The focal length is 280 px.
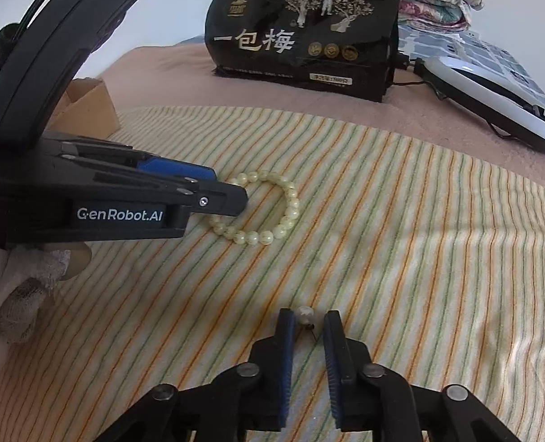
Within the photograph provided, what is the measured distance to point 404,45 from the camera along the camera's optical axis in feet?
1.668

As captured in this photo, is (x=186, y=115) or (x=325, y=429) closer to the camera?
(x=325, y=429)

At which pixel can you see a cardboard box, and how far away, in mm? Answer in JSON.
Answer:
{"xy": [87, 105], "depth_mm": 222}

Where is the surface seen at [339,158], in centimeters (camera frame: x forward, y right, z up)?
(19.2, 4.8, 4.6)

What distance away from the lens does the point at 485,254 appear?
129 millimetres

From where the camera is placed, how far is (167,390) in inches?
2.50

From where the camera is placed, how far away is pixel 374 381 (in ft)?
0.211

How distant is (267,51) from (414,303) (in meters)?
0.300

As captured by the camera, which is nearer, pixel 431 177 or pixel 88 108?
pixel 431 177

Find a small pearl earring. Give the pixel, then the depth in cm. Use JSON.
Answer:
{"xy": [304, 316], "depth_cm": 12.0}

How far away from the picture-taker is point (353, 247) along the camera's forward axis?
14.4 centimetres

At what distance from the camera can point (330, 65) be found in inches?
10.07

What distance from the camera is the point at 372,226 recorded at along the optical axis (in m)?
0.151

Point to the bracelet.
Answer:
(278, 212)

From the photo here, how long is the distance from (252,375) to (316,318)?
57 mm

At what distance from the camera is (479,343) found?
3.90 inches

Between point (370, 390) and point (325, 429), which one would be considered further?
point (325, 429)

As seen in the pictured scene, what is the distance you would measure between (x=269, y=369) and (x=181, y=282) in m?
0.082

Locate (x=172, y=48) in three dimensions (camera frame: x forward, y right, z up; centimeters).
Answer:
(50.4, -23.3, 38.9)

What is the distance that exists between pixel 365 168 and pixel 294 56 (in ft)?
0.576
